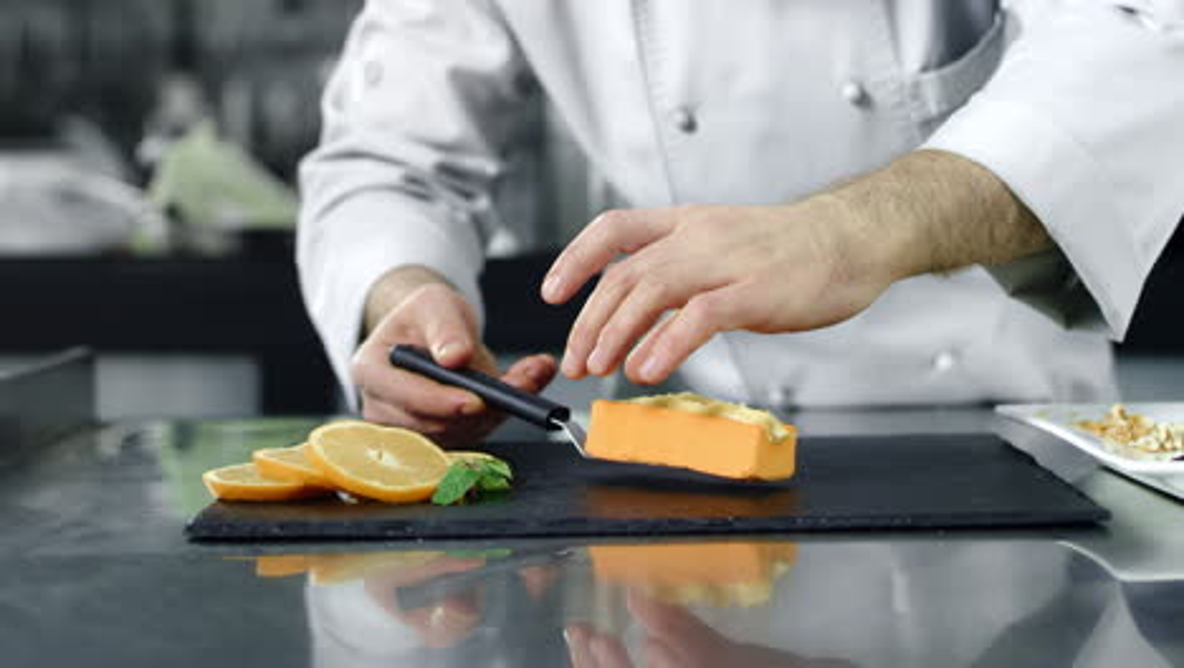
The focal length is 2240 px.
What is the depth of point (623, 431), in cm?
118.7
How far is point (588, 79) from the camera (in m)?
1.633
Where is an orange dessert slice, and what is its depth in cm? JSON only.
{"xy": [694, 436], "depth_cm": 116.5}
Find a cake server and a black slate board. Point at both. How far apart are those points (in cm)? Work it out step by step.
Cake server: pixel (494, 393), depth ≈ 127.0 cm
Black slate board: pixel (704, 504), depth ≈ 112.3 cm
Gap across the image ≈ 12.3 cm
Depth gap = 127.0 - 112.3 = 14.7 cm
Total distance = sqrt(gap across the image^2 + depth gap^2) = sqrt(12.3^2 + 14.7^2) = 19.2 cm
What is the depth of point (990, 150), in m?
1.248
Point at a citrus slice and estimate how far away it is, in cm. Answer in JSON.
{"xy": [378, 461], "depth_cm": 115.6}
